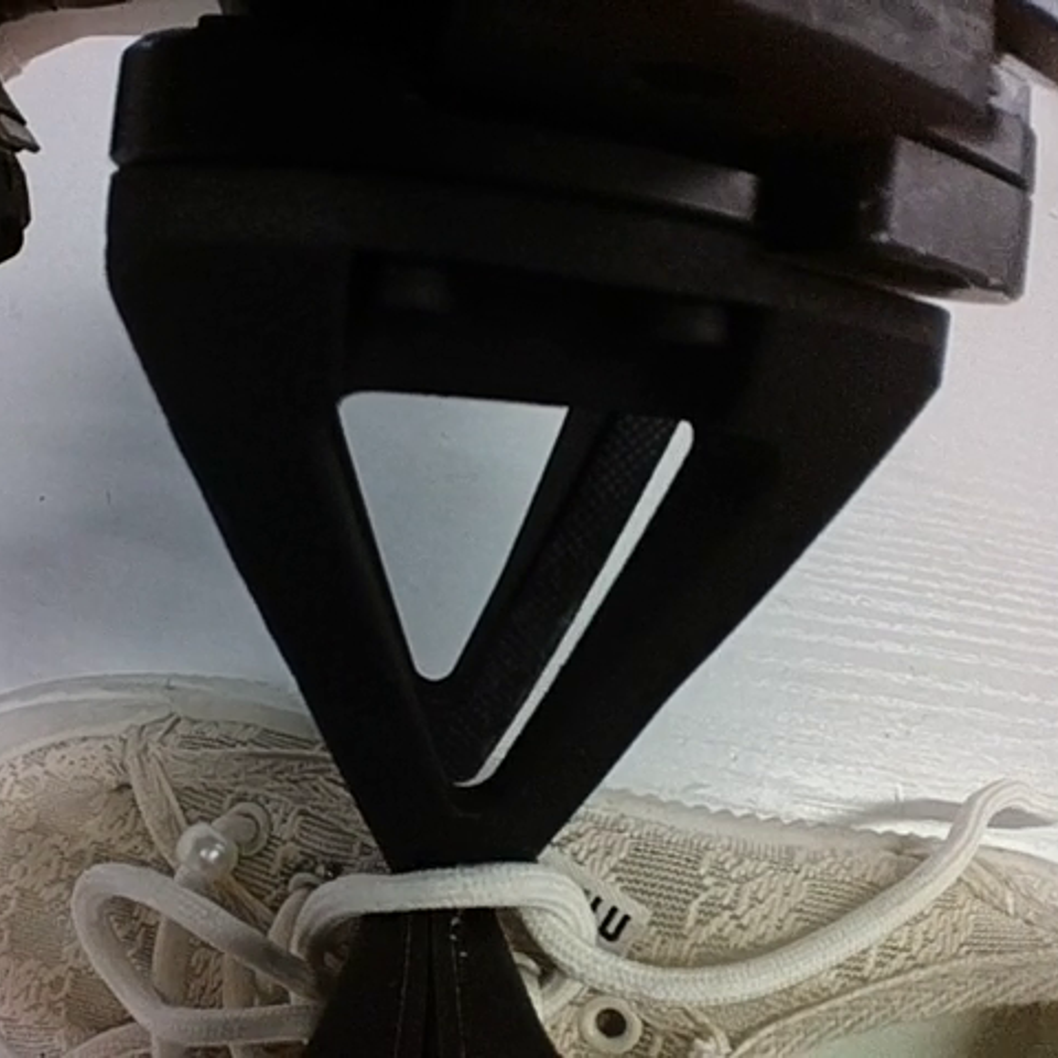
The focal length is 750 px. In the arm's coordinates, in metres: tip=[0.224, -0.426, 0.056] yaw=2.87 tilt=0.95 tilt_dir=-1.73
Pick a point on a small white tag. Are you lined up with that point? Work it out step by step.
Small white tag: at (620, 920)
Where the gripper would land if lowered vertically: (482, 893)
Gap right in the picture ≈ 0.024 m
Gap up in the picture ≈ -0.004 m
Picture right, in the arm's axes = (cos(yaw), sin(yaw)) = (cos(2.87), sin(2.87)) = (-0.963, 0.268)
Picture up, in the arm's axes = (-sin(yaw), cos(yaw)) = (-0.268, -0.963)
Move = gap right × picture right + gap up × picture up = 0.024 × (-0.963, 0.268) + (-0.004) × (-0.268, -0.963) = (-0.022, 0.010) m
New position = tip + move = (0.224, -0.426) + (-0.022, 0.010) = (0.202, -0.416) m
Distance to move = √((-0.022)² + 0.010²) = 0.024 m
Lined up (within 0.02 m)? 0.024 ≥ 0.02, so no
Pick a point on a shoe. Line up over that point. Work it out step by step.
Shoe: at (87, 825)
Where the gripper would land if lowered vertically: (482, 893)
Gap right in the picture ≈ -0.069 m
Gap up in the picture ≈ 0.009 m
Picture right, in the arm's axes = (cos(yaw), sin(yaw)) = (cos(2.87), sin(2.87)) = (-0.963, 0.268)
Picture up, in the arm's axes = (-sin(yaw), cos(yaw)) = (-0.268, -0.963)
Move = gap right × picture right + gap up × picture up = -0.069 × (-0.963, 0.268) + 0.009 × (-0.268, -0.963) = (0.064, -0.027) m
New position = tip + move = (0.224, -0.426) + (0.064, -0.027) = (0.288, -0.453) m
Distance to move = √(0.064² + (-0.027)²) = 0.069 m
Already lined up (within 0.02 m)? 0.069 ≥ 0.02, so no
